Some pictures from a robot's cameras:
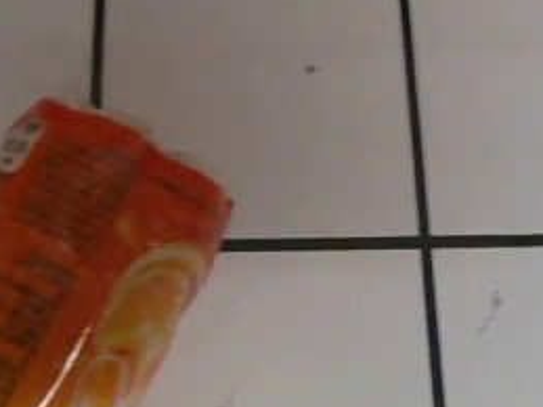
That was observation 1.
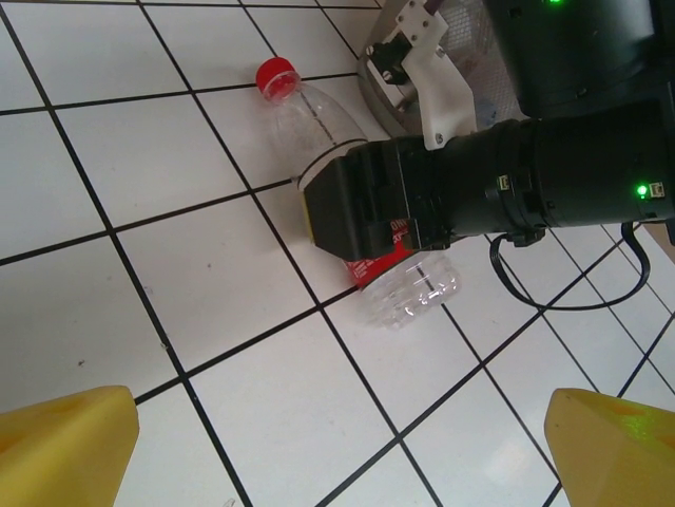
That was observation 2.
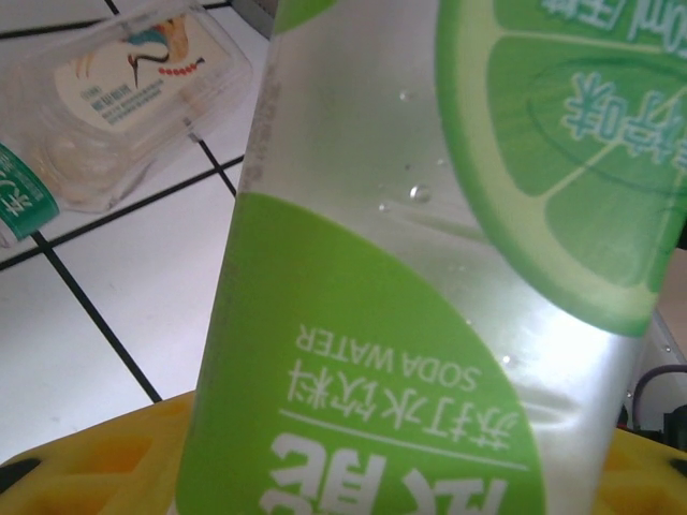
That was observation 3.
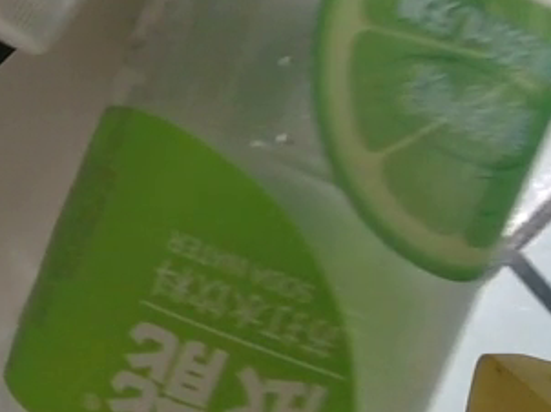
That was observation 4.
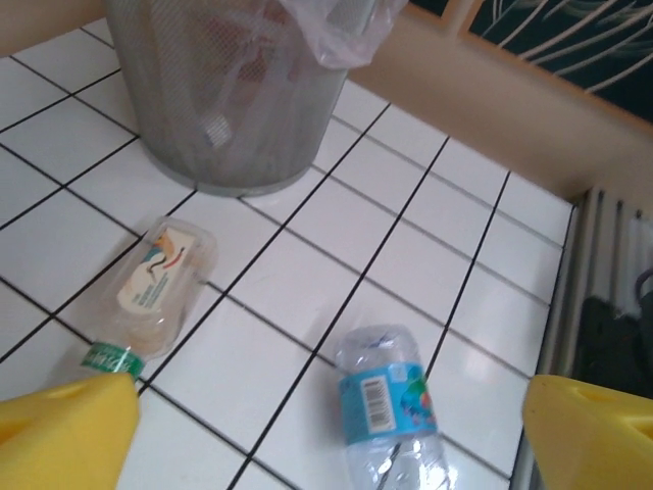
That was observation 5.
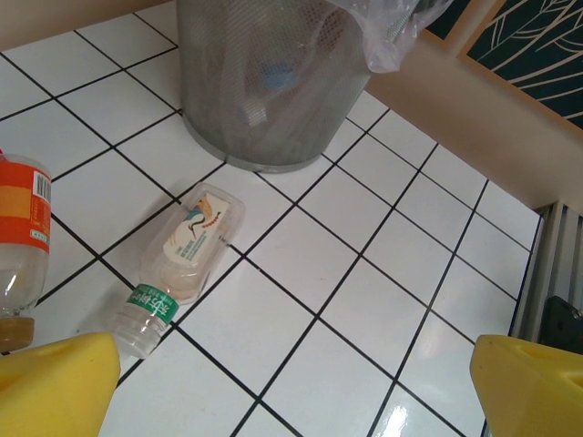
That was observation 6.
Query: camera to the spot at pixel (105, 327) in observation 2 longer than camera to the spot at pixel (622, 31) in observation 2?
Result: yes
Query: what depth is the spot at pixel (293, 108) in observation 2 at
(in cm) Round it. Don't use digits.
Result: thirty-four centimetres
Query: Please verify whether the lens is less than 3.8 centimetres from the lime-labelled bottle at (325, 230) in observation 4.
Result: no
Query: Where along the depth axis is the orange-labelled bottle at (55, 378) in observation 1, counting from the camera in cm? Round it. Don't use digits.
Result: eighteen centimetres
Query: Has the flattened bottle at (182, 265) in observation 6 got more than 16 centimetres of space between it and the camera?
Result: yes
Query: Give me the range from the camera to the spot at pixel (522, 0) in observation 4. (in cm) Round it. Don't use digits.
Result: nine centimetres
